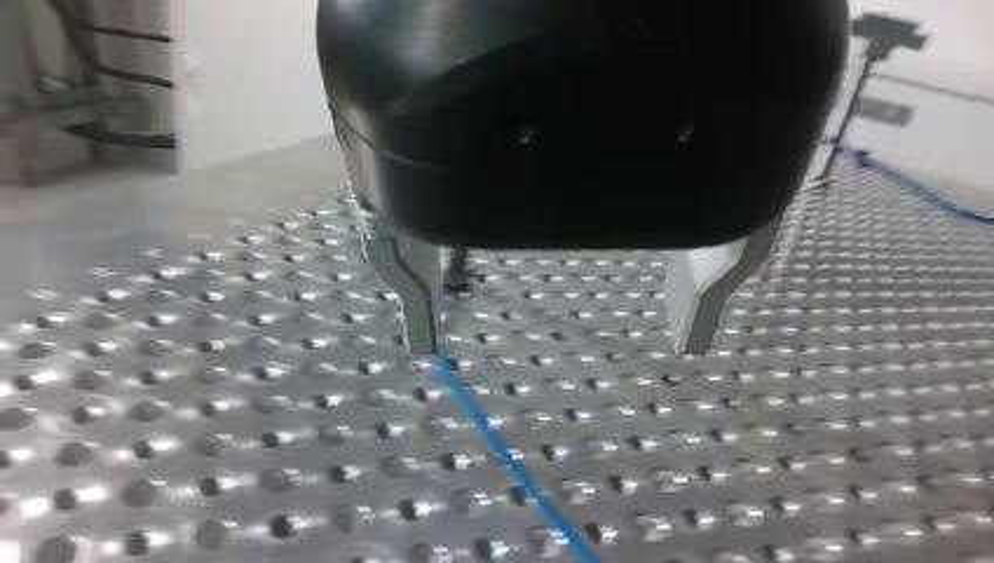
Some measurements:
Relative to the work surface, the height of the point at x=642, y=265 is 0.0 centimetres.
